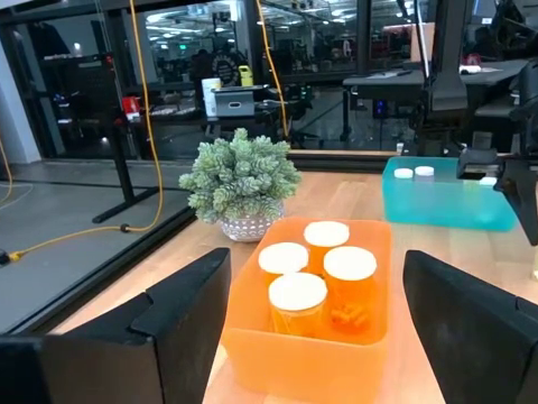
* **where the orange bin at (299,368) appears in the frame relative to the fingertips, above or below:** Below
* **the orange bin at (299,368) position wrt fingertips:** Left: 0.1 inches; down: 5.4 inches; forward: 4.1 inches
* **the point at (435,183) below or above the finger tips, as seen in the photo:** Above
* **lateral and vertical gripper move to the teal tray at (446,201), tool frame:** Right: 8.0 inches; down: 4.1 inches
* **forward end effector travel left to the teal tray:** 14.2 inches
